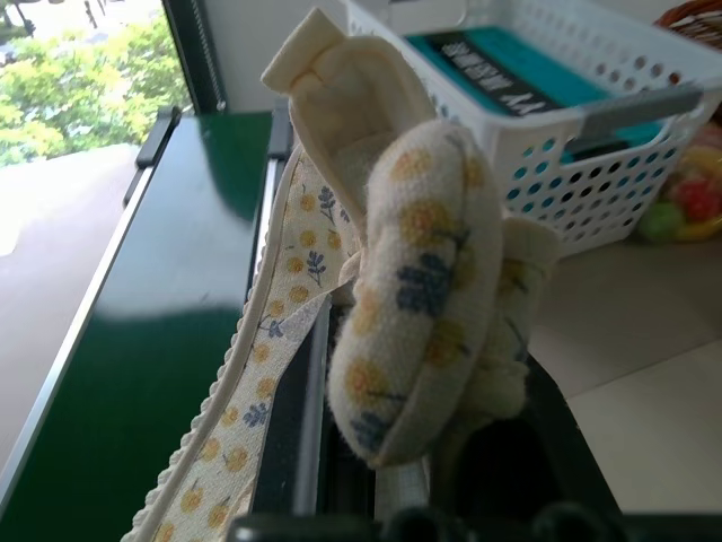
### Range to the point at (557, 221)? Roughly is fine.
Approx. 11 inches

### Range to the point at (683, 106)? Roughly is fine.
Approx. 10 inches

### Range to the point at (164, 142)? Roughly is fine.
Approx. 16 inches

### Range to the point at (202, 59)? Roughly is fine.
Approx. 28 inches

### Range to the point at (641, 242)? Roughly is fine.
Approx. 13 inches

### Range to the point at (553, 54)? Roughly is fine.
Approx. 16 inches

